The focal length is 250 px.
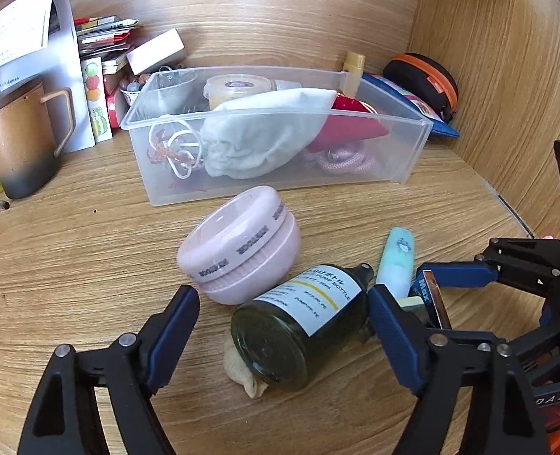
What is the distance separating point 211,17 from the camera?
268 mm

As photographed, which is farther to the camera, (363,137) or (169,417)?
(363,137)

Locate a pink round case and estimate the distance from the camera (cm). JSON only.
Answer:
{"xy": [243, 255], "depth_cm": 10.7}

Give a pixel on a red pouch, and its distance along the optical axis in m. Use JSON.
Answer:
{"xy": [357, 124], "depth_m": 0.178}

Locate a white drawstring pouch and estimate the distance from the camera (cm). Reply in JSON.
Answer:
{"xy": [263, 141], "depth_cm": 17.0}

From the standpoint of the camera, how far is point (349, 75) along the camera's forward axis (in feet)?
0.948

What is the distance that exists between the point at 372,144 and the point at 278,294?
0.539 feet

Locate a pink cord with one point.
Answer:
(344, 160)

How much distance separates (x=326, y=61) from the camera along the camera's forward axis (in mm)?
380

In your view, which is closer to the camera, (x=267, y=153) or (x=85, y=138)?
(x=267, y=153)

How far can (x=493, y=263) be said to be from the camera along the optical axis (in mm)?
127

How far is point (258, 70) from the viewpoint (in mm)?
259

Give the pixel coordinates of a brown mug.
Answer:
(16, 141)

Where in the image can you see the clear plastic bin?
(407,149)

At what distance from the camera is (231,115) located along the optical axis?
0.475 ft

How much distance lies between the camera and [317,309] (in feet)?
0.294

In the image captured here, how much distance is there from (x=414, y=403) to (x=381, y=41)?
548 millimetres

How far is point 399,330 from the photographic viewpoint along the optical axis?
0.250 ft

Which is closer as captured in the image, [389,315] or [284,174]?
[389,315]

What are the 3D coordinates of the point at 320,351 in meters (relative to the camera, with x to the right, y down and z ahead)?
(0.015, 0.045, 0.083)

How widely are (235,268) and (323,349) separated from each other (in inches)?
1.98

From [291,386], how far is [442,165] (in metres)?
0.356

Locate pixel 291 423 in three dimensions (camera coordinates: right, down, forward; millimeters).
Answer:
(5, 94, 94)
